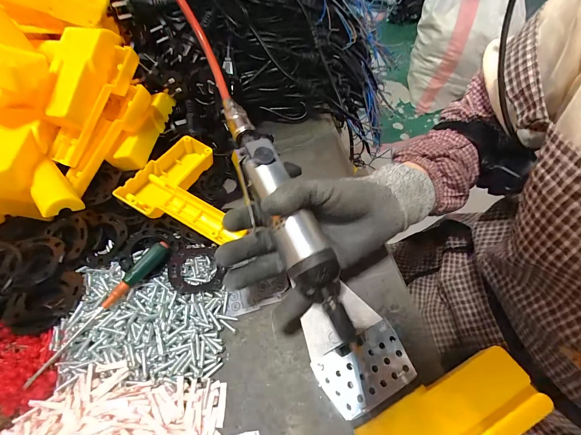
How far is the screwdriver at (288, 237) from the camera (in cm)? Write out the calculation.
Edge pixels: (223, 99), (361, 343)
True span parallel to the image plane ≈ 24.6 cm
Span in pixels = √((361 − 223)² + (343 − 99)²) = 280 px
Focal length ≈ 290 px
Distance from the camera = focal length × true span / span in pixels = 290 × 24.6 / 280 = 25.5 cm
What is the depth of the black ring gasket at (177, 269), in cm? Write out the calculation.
Edge pixels: (167, 270), (225, 271)
True span parallel to the image plane ≈ 5.9 cm
Span in pixels = √((225 − 167)² + (271 − 270)²) = 58 px
Distance from the camera = focal length × true span / span in pixels = 290 × 5.9 / 58 = 29.5 cm
